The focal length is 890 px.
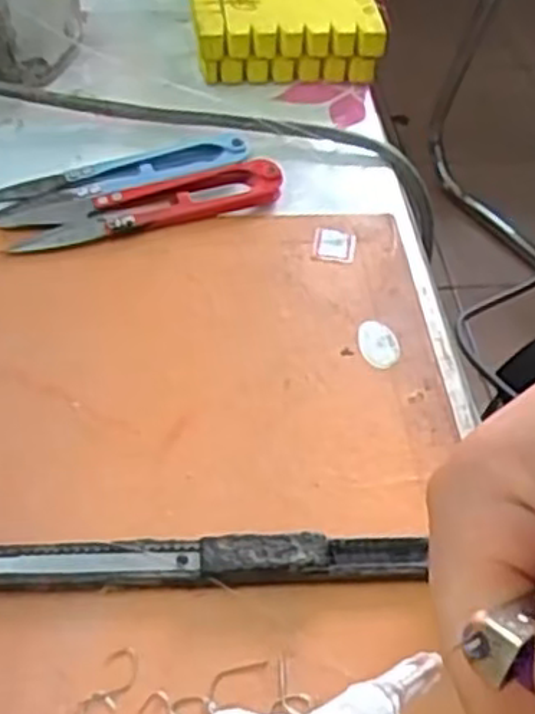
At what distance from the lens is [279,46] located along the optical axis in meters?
0.371

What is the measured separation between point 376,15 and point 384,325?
16.8cm

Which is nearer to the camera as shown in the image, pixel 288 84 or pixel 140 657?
pixel 140 657

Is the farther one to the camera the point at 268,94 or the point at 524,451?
the point at 268,94

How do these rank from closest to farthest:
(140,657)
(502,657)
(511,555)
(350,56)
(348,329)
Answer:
(502,657) < (511,555) < (140,657) < (348,329) < (350,56)

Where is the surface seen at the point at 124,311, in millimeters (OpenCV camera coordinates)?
(-46, -15, 285)

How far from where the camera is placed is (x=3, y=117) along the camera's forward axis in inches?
13.90

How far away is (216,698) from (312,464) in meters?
0.071

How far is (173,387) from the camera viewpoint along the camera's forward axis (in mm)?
266

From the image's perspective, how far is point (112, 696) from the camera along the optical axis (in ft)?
0.671

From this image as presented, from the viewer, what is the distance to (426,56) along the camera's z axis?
1463 millimetres

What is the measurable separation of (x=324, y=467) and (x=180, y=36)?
0.243 metres

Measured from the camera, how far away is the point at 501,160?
1.453 metres

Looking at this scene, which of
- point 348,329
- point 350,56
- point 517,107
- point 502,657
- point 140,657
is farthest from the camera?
point 517,107

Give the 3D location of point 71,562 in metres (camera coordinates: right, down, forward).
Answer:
(-0.049, 0.051, 0.221)

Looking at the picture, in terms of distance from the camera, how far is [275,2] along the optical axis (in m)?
0.381

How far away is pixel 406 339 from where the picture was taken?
0.284 metres

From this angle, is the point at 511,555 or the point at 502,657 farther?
the point at 511,555

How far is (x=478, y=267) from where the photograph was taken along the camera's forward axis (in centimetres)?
131.1

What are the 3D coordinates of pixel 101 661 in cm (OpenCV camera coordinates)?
(-3.9, 7.2, 20.9)

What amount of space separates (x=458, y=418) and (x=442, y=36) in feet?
4.363

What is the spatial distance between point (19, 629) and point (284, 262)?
14.9cm
